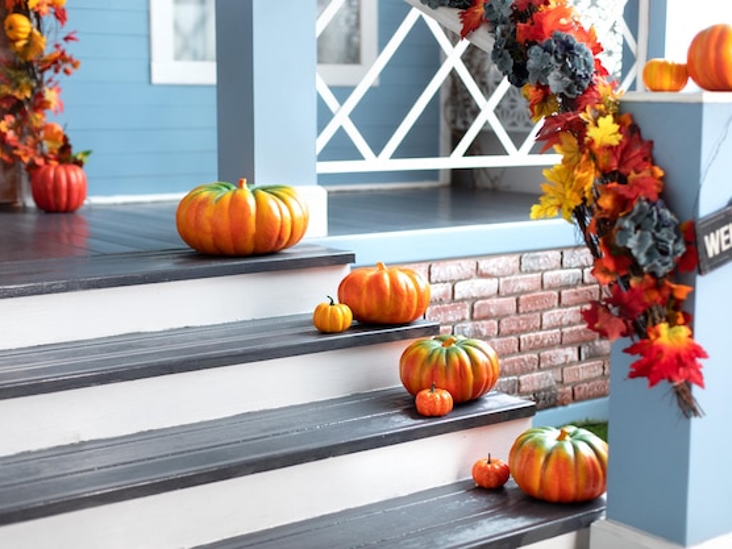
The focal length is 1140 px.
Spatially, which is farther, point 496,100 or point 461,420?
point 496,100

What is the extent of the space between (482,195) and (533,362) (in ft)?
5.36

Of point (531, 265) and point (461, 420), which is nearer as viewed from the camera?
point (461, 420)

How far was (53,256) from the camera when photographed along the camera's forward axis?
3690 millimetres

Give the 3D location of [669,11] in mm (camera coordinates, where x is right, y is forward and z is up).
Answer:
(1475, 5519, 1280)

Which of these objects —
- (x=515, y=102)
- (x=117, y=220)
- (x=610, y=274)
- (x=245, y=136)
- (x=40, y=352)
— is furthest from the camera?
(x=515, y=102)

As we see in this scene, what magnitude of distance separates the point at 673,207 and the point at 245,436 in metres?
1.24

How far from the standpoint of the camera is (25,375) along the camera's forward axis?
9.31ft

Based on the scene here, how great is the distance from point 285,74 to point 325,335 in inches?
43.1

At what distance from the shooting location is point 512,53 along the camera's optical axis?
2.90 metres

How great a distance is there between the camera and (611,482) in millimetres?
2778

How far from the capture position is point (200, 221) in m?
3.57

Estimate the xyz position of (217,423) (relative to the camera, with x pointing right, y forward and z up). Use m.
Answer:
(-0.40, 3.10, -0.41)

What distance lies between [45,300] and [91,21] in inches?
108

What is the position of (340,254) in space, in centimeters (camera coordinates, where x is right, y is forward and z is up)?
(-8, 375, 7)

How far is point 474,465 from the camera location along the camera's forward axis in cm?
315

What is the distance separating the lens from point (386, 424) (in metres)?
3.11

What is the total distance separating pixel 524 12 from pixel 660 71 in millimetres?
400

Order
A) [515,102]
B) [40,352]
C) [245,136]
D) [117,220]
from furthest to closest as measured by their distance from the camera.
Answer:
[515,102], [117,220], [245,136], [40,352]

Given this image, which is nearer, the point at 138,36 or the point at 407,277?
the point at 407,277

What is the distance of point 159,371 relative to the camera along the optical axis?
3009 mm

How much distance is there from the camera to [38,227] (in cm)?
458

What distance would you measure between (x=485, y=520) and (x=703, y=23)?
3812mm
